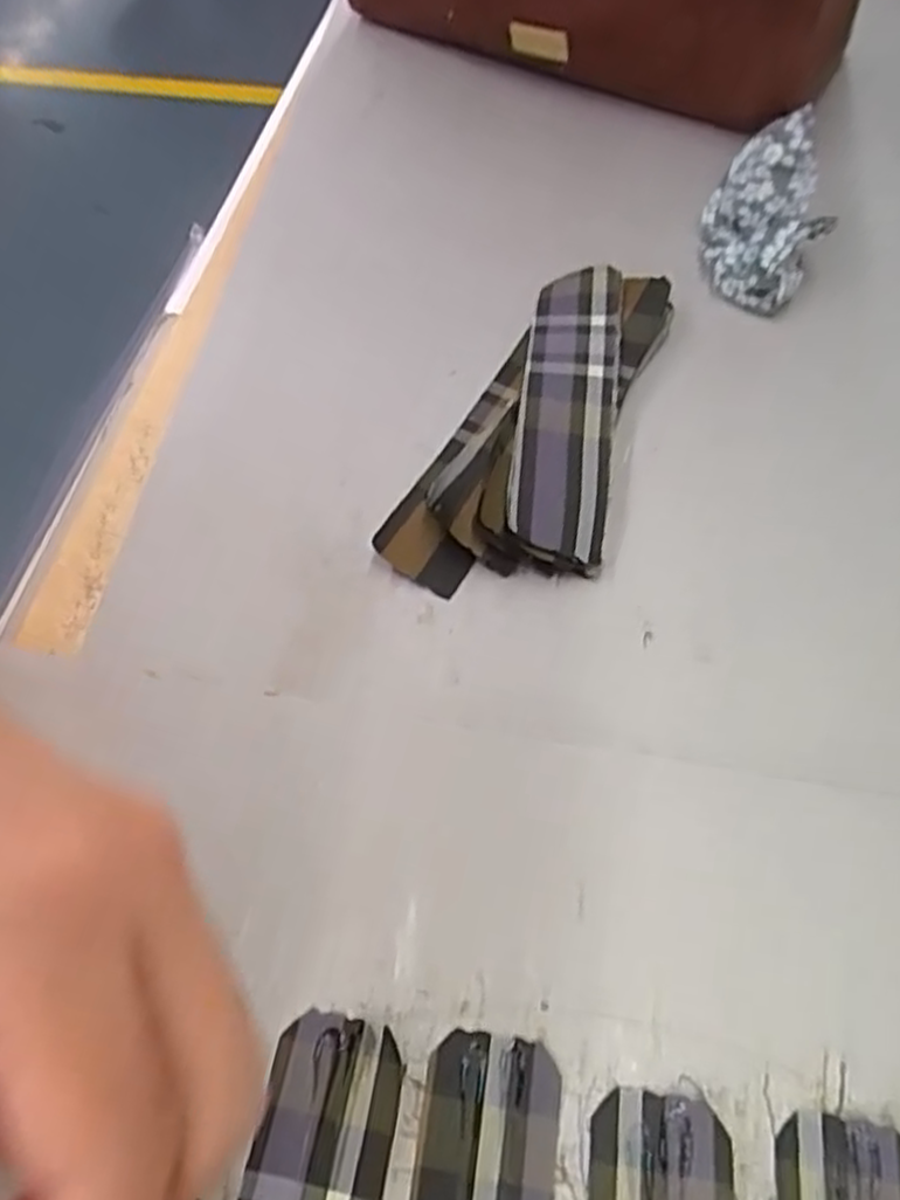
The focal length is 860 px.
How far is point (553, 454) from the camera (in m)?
0.298
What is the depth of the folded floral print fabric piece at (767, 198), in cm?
34.7
